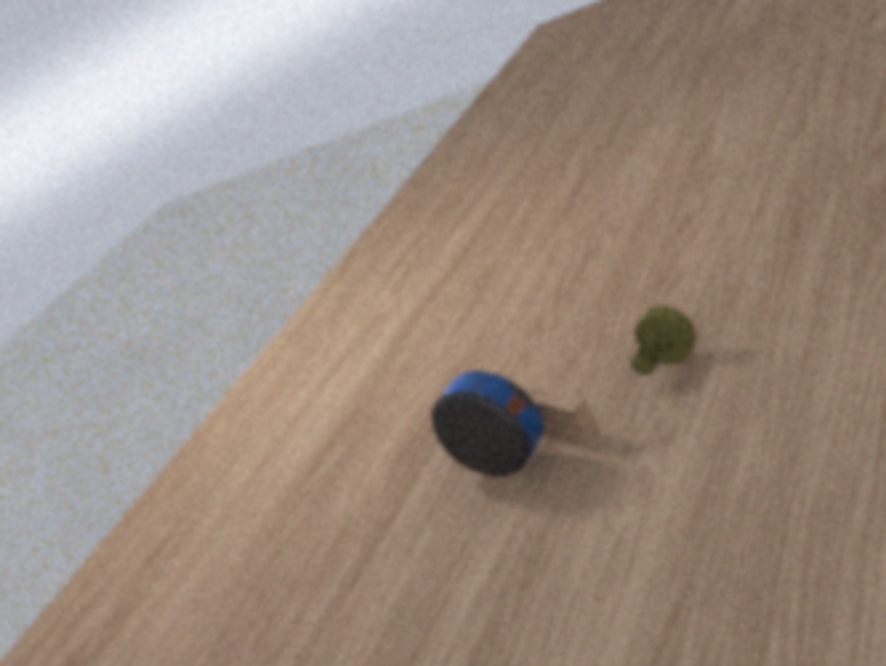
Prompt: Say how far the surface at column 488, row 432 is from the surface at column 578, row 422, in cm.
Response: 7

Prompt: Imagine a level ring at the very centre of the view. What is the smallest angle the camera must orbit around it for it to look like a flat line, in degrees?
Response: 22

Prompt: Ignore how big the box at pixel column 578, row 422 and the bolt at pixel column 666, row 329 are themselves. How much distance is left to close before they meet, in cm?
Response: 6

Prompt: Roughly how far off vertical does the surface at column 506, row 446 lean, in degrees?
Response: 0

